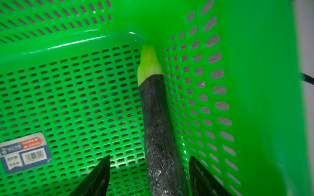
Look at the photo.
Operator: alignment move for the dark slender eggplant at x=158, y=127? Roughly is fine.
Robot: 1 cm to the right and 2 cm up.
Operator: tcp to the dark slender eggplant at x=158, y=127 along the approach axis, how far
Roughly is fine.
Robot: 2 cm.
